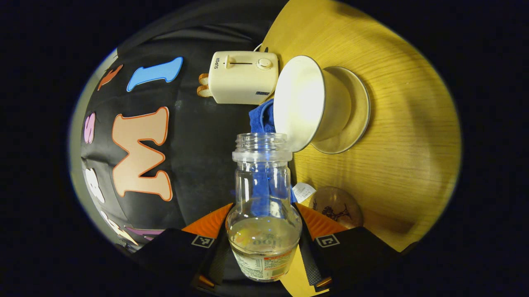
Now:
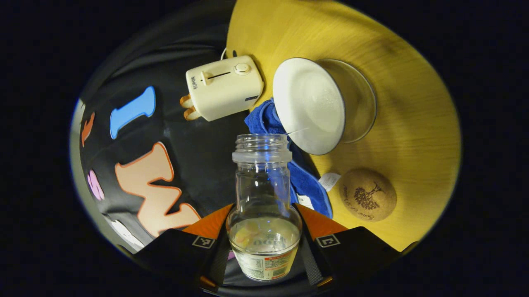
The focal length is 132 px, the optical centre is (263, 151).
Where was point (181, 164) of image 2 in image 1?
[176, 133]
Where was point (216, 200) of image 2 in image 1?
[194, 178]
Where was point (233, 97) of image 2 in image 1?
[245, 87]
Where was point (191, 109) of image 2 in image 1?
[205, 87]
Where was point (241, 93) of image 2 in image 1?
[255, 86]
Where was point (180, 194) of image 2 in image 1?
[163, 161]
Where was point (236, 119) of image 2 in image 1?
[243, 109]
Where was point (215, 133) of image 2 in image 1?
[219, 114]
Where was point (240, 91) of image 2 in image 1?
[254, 84]
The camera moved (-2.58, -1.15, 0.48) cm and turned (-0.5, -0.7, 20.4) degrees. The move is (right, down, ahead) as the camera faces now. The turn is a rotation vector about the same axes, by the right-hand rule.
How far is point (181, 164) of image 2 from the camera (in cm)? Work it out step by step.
Same point in image 1: (176, 133)
Lens distortion: too large to triangulate
Depth: about 37.1 cm
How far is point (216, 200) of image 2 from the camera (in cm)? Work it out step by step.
Same point in image 1: (194, 178)
Lens distortion: too large to triangulate
Depth: about 40.9 cm
